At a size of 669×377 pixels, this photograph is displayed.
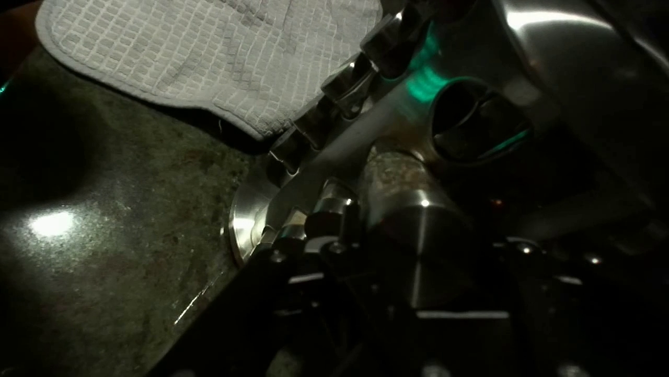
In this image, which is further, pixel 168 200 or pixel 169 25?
pixel 169 25

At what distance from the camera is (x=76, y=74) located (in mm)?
387

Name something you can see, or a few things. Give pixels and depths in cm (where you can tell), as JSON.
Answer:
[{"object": "dark counter", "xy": [141, 209], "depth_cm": 37.0}, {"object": "jar", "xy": [399, 176]}]

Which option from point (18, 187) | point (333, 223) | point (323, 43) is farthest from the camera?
point (323, 43)

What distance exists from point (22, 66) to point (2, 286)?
8.13 inches

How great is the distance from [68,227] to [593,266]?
1.252 ft

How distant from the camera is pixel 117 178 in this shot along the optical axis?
36.9 centimetres

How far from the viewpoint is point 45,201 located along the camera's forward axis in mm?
334

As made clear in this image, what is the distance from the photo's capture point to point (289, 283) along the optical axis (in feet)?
0.367

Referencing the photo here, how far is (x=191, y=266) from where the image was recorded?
372mm

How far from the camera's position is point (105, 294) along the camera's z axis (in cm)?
33.1

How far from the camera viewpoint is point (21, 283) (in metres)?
0.306

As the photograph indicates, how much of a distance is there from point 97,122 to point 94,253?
13.1 cm

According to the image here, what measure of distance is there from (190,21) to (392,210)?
44.6 cm

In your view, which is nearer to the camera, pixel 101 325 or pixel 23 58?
pixel 101 325

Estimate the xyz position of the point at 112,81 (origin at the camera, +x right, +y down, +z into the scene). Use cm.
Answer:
(-23.1, -11.1, 39.4)

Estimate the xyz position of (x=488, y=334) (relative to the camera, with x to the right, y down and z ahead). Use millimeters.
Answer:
(36, 34, 91)

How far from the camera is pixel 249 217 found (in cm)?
39.1
